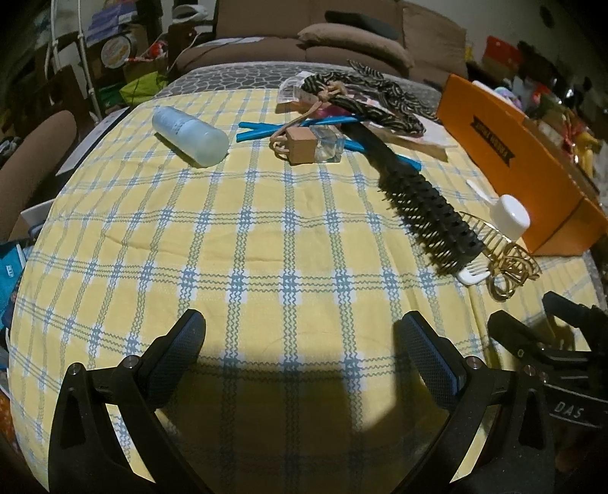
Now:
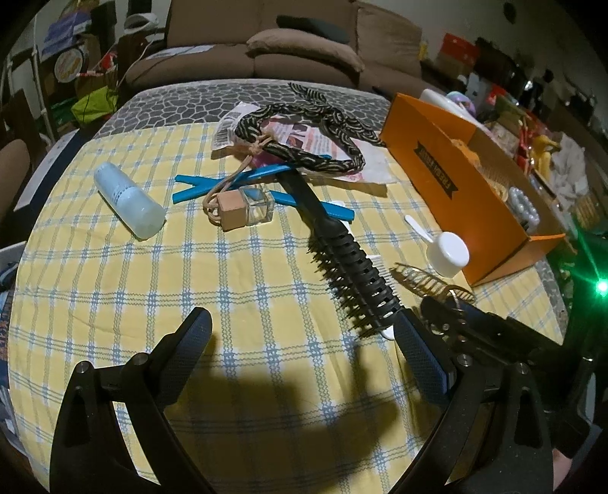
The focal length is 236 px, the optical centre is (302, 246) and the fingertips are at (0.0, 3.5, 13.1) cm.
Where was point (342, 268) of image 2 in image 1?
[419, 198]
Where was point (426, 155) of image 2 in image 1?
[483, 128]
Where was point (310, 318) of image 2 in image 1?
[384, 248]
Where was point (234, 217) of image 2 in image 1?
[304, 148]
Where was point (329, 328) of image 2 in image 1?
[405, 261]
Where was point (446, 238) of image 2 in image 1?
[508, 200]
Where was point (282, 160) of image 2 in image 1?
[349, 113]
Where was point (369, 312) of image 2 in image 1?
[450, 240]
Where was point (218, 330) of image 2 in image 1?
[279, 251]
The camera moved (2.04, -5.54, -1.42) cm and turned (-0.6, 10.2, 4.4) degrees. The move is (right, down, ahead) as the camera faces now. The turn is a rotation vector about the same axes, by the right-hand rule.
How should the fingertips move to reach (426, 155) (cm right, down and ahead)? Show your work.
In image 1: (483, 128)
Lens distortion: too large to triangulate
Depth ≈ 26.4 cm
Right of the camera ≈ 16.5 cm
Down from the camera ≈ -11.9 cm
From the fingertips = (right, down, depth) - fingertips = (16.5, -11.9, 26.4) - (0.0, 3.5, 13.1) = (16.5, -15.4, 13.3) cm
If I closed now, would that point be between the fingertips? no
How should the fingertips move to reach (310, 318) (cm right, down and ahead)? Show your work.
In image 1: (384, 248)
Lens distortion: small
Without the rotation = (384, 248) rotated by (0.6, -10.2, -4.4) degrees = (339, 241)
Shift in y = 241 - 318 = -77 px
Pixels from centre = 241 - 246 = -5 px
Depth = (focal length * move down - pixels from centre * move ahead) / shift = (236 * (-5.54) - (-5) * (-1.42)) / (-77) = (-1307.44 - 7.1) / (-77) = -1314.54 / (-77) = 17.1 cm
Right of the camera ≈ 0.6 cm
Down from the camera ≈ 5.4 cm
From the fingertips = (right, down, depth) - fingertips = (0.6, 5.4, 17.1) - (0.0, 3.5, 13.1) = (0.6, 1.9, 4.0) cm
If I closed now, would that point be between the fingertips? no
